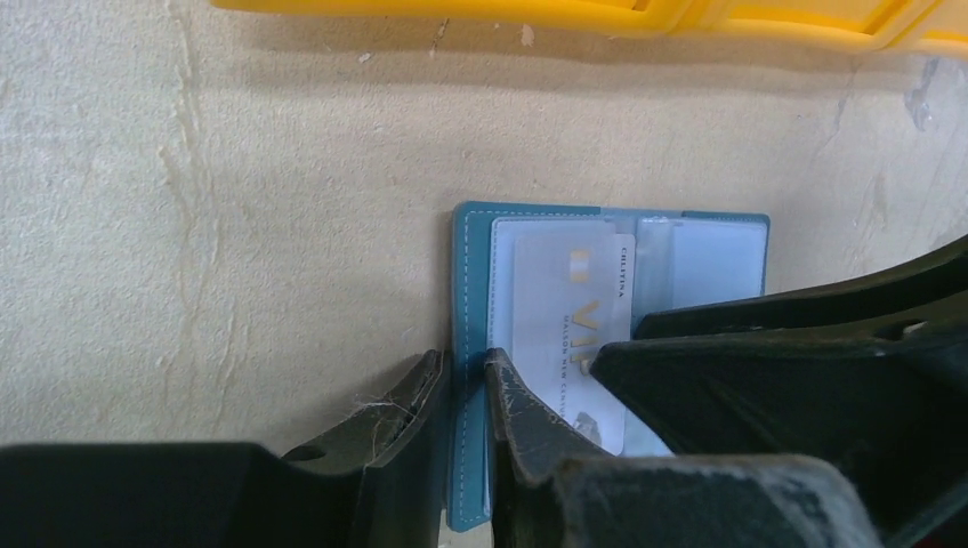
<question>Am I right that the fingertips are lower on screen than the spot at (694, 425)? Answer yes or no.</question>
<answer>No</answer>
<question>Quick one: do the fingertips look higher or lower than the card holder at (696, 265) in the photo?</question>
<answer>Lower</answer>
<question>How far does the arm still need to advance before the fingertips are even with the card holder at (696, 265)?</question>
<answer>5.7 cm</answer>
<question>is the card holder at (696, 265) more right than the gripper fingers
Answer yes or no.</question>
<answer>Yes</answer>
